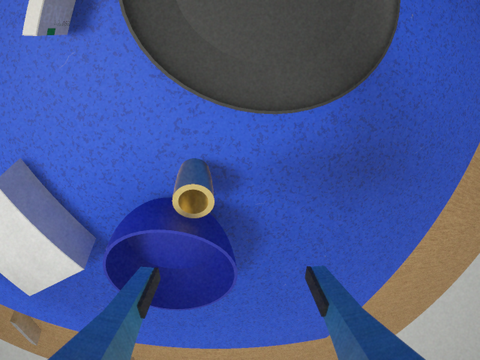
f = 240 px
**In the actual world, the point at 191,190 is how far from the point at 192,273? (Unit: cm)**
12 cm

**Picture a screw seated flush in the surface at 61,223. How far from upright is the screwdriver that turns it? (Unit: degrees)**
90 degrees

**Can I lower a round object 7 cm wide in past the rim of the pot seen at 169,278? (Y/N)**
Y

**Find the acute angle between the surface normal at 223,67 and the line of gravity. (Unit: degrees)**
14 degrees

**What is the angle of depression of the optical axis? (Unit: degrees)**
57 degrees

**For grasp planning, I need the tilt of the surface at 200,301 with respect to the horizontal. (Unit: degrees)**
88 degrees

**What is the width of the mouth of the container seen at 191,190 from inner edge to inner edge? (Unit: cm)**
2 cm

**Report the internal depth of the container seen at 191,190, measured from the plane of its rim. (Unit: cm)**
4 cm

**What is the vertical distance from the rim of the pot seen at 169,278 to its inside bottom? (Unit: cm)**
5 cm

